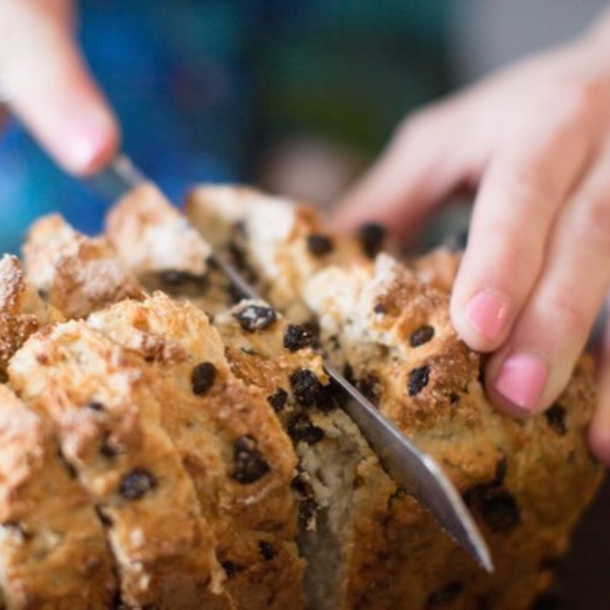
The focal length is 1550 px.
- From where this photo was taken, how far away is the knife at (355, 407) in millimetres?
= 427
